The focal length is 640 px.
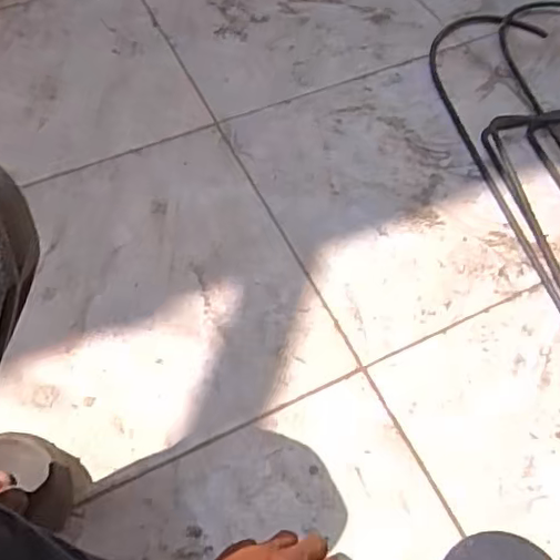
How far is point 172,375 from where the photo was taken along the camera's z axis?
0.65 meters

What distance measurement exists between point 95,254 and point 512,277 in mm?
464

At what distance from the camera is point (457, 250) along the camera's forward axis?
71.3cm

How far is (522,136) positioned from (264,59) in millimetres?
381

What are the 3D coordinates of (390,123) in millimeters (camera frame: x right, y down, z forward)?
(148, -209, 837)

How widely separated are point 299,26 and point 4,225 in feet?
2.47

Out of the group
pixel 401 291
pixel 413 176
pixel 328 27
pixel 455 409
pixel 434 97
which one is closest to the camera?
pixel 455 409

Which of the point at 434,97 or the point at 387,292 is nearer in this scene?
the point at 387,292

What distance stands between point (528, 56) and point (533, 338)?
18.52 inches

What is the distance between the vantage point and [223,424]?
2.032 ft

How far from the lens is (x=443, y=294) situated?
683 millimetres

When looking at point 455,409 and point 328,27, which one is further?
point 328,27

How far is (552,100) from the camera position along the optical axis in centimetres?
83.7

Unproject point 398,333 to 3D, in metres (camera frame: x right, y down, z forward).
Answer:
(0.123, 0.055, 0.664)

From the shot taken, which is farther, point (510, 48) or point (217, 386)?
point (510, 48)

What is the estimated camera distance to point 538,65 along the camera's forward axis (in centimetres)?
89.3

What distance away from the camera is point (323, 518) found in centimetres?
56.7

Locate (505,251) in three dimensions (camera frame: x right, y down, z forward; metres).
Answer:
(0.255, -0.032, 0.712)

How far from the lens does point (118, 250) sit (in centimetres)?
73.4

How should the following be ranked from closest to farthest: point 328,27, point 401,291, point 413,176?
point 401,291
point 413,176
point 328,27

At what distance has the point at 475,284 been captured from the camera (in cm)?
69.0

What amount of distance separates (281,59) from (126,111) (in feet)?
0.76

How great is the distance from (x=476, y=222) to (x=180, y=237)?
1.120 ft
